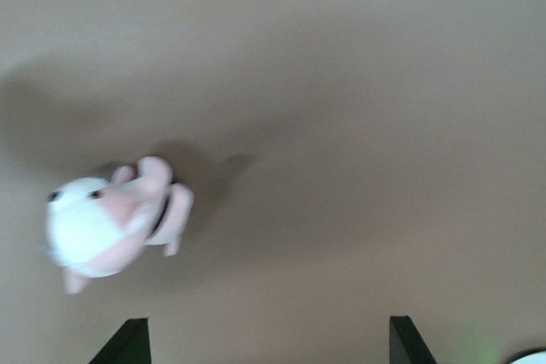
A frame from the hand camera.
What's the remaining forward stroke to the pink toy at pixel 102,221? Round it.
Something like 28 centimeters.
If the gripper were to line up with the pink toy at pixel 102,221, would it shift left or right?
Left.
